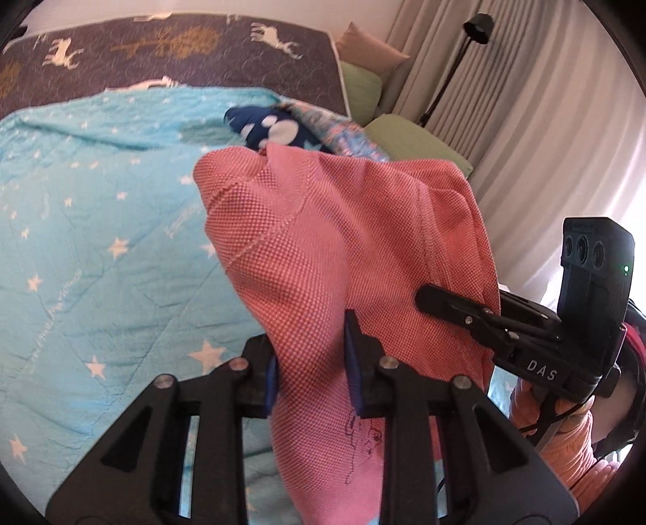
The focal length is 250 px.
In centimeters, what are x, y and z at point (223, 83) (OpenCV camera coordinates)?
(-31.6, -60.6, 68.8)

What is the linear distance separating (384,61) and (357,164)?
1347 millimetres

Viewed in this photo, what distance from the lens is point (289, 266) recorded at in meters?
0.10

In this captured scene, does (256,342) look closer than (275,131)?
Yes

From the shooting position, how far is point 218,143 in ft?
2.03

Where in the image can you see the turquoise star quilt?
(89,242)

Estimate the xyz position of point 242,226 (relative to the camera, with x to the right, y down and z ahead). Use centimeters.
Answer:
(-3.0, -1.2, 10.1)

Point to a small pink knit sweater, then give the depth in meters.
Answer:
[347,242], 0.139 meters

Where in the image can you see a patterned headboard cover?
(162, 53)

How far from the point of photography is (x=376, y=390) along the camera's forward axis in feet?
0.23

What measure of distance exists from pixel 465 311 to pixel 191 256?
10.06 inches

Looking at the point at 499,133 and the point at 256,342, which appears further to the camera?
the point at 499,133

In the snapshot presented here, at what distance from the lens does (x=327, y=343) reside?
9.6cm

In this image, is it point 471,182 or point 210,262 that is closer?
point 210,262

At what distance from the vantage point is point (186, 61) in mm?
610

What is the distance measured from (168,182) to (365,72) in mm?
1217

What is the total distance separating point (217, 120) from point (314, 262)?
0.71 metres

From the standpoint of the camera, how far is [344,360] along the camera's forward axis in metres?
0.10

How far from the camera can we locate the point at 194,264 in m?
0.24

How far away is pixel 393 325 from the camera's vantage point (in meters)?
0.14
